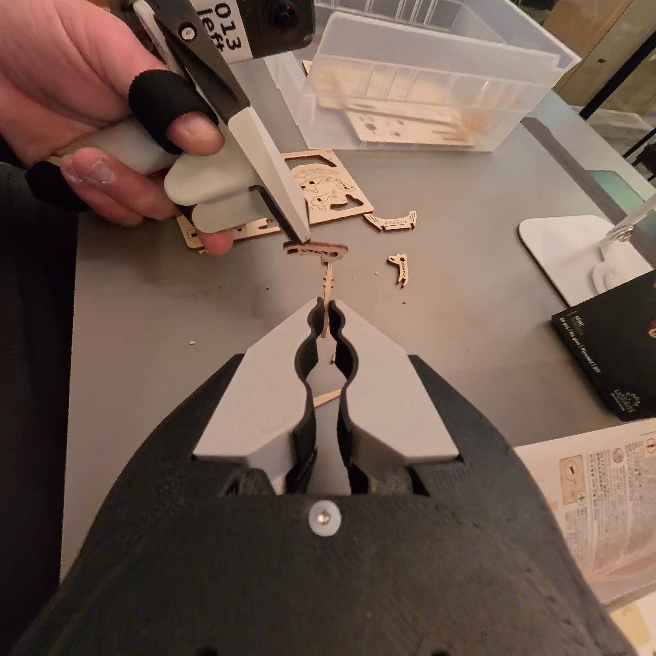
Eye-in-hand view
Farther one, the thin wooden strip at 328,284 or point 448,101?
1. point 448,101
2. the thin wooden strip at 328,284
1. point 448,101
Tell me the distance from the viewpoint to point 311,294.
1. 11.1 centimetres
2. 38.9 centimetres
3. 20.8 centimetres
3. 20.8 centimetres
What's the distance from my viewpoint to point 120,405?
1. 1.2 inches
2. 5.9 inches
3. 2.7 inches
2. 5.9 inches
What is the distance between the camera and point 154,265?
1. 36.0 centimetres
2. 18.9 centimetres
2. 18.9 centimetres
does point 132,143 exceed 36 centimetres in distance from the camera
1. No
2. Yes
1. No
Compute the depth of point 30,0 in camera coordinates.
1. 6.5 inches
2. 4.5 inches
2. 4.5 inches
